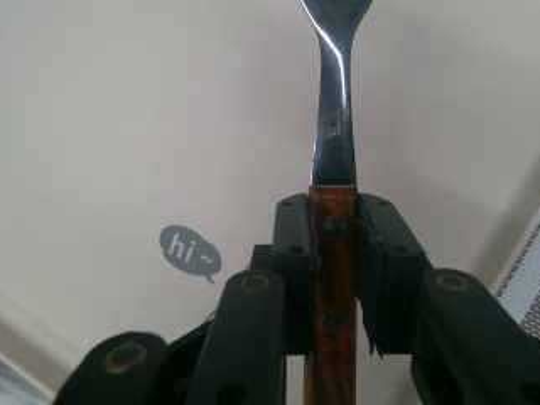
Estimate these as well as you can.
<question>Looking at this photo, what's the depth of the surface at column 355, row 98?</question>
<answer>6.1in</answer>
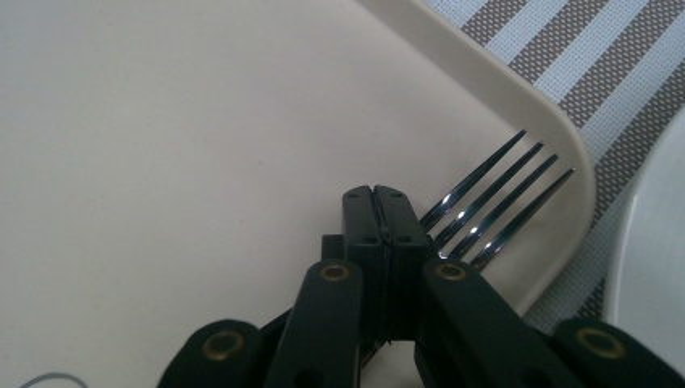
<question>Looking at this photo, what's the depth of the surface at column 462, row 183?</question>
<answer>4.6in</answer>
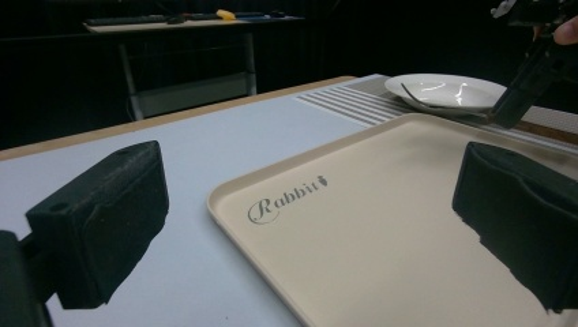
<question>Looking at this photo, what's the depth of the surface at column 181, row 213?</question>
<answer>11.2in</answer>
